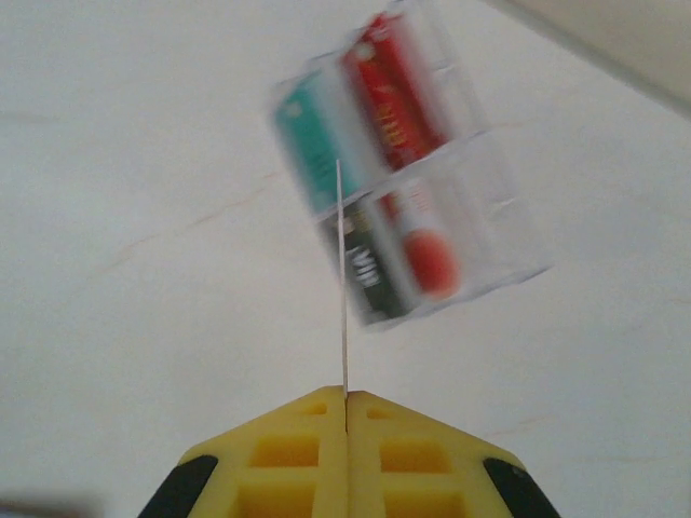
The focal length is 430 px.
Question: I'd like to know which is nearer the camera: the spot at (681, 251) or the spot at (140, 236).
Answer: The spot at (140, 236) is nearer the lens.

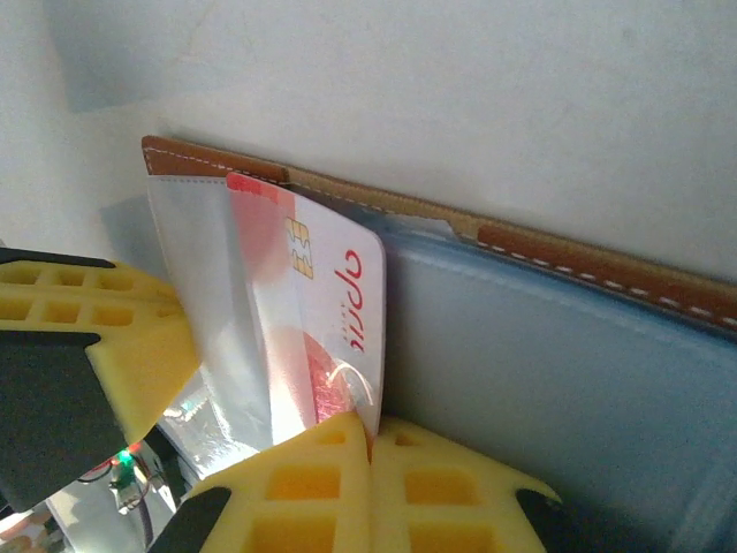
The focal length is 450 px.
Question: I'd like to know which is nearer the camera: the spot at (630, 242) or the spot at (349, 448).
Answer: The spot at (630, 242) is nearer the lens.

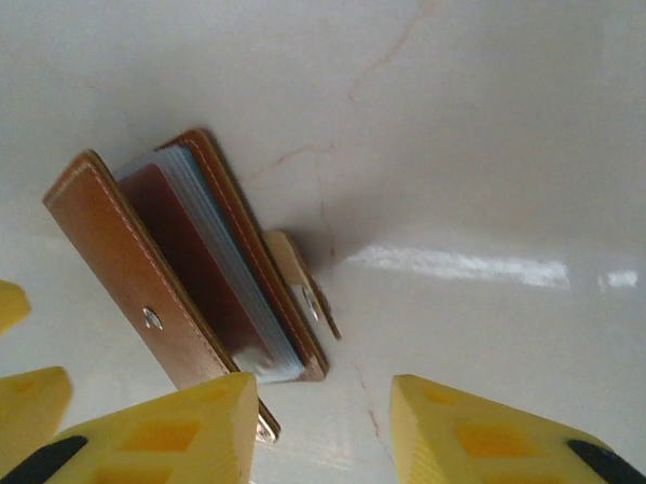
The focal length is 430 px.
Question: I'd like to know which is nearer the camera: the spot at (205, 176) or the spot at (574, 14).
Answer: The spot at (574, 14) is nearer the lens.

